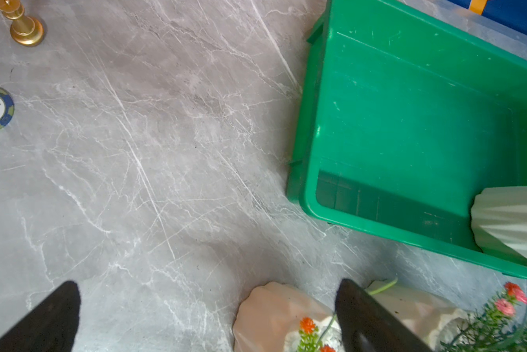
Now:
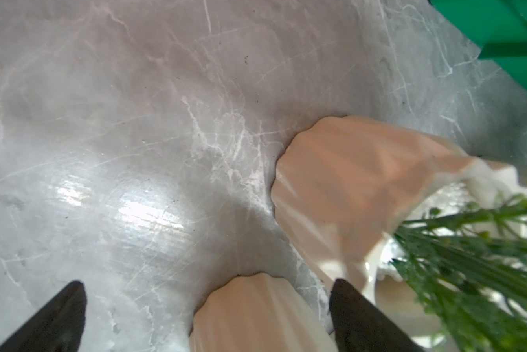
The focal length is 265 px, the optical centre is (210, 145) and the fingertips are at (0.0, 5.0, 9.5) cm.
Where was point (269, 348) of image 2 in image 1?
out of view
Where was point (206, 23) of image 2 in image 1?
[171, 254]
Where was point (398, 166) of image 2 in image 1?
[279, 327]
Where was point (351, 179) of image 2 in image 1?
[262, 338]
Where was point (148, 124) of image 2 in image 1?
[146, 325]
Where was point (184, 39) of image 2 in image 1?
[160, 266]
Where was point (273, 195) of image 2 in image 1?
out of view
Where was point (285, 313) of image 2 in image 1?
out of view
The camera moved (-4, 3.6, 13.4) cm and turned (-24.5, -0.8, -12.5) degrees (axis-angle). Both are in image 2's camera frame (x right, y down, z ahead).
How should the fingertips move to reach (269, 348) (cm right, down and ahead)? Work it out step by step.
Match in image 1: out of view, so can't triangulate
Estimated depth ≈ 14.2 cm
Right of the camera ≈ 3.2 cm
Down from the camera ≈ 10.2 cm
From the fingertips = (right, down, depth) − fingertips = (3.2, 10.2, 14.2) − (0.0, 5.0, 9.5) = (3.2, 5.2, 4.7) cm
Would the fingertips close on that exact spot? no
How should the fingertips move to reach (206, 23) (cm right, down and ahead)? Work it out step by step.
Match in image 1: (171, 254)
Lens distortion: small, but non-square pixels can throw off triangulation
Estimated depth ≈ 14.3 cm
Right of the camera ≈ -0.2 cm
Down from the camera ≈ -6.2 cm
From the fingertips = (right, down, depth) − fingertips = (-0.2, -6.2, 14.3) − (0.0, 5.0, 9.5) = (-0.2, -11.2, 4.8) cm
Would the fingertips close on that exact spot? no
